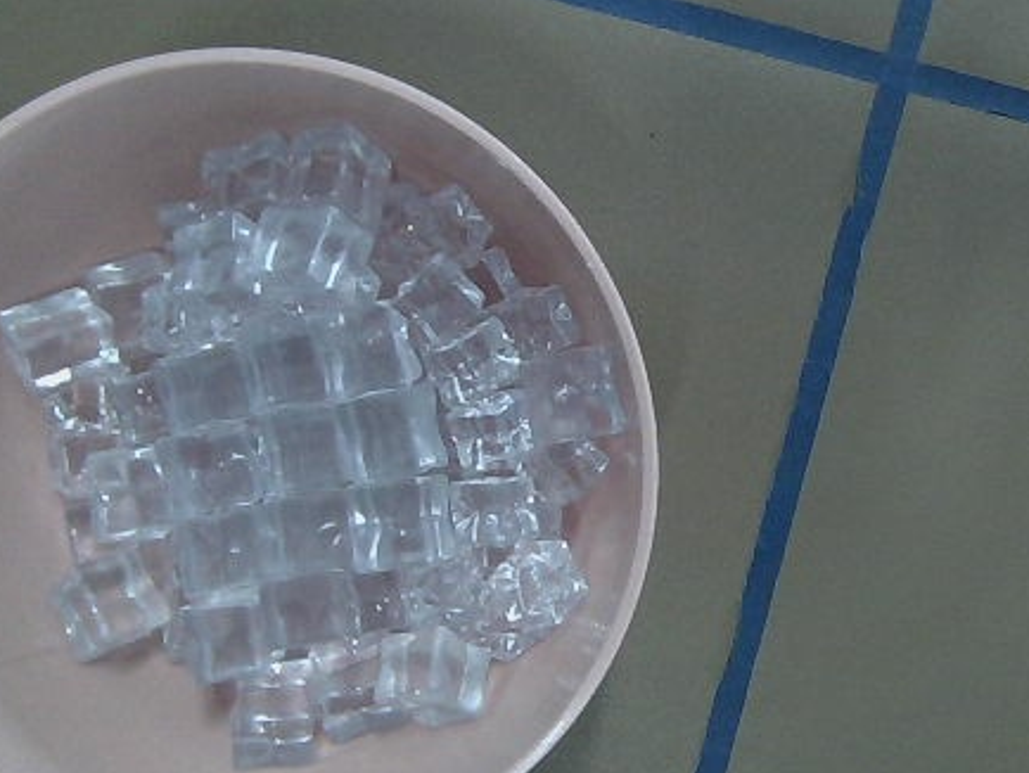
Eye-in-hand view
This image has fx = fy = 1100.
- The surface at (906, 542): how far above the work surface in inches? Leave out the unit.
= 0.0
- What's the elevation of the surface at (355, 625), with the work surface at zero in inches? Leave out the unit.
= 2.1
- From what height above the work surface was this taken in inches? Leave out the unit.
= 14.1
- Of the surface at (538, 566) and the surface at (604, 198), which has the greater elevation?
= surface at (538, 566)
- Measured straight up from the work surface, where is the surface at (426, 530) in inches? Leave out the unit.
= 2.3
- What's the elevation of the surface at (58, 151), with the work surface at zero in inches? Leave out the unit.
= 3.3
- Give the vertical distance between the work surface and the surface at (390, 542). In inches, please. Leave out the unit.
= 2.3
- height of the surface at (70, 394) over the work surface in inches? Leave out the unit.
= 1.9
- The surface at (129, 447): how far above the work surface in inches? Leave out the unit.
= 1.9
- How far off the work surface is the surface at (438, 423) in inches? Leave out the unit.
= 2.2
